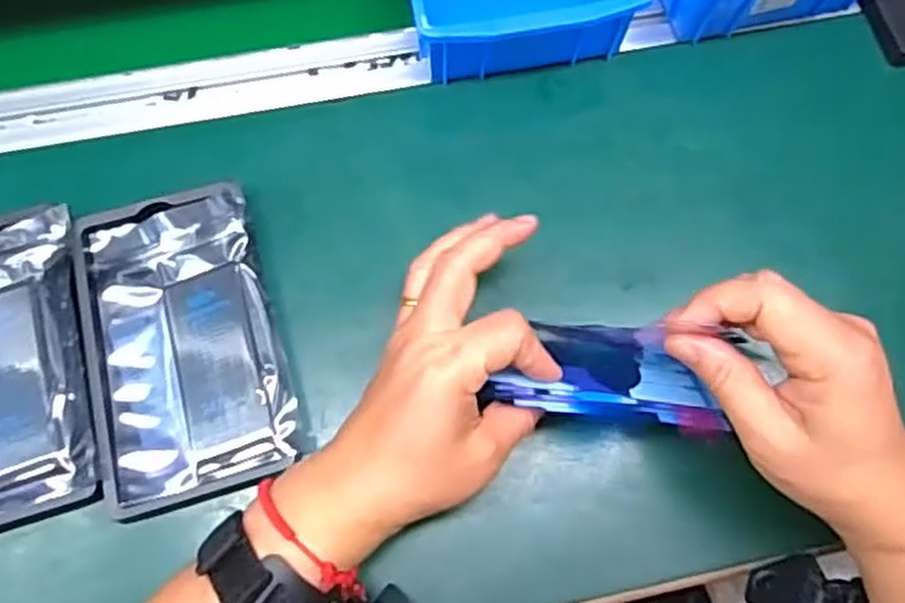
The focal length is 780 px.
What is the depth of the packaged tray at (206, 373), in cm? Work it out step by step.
Edge pixels: (144, 202), (221, 495)
Actual size ≈ 15.8 cm
Size in the image = √((221 − 144)² + (495 − 202)²) = 303 px
Depth = focal length × actual size ÷ size in the image = 780 × 15.8 ÷ 303 = 40.7 cm
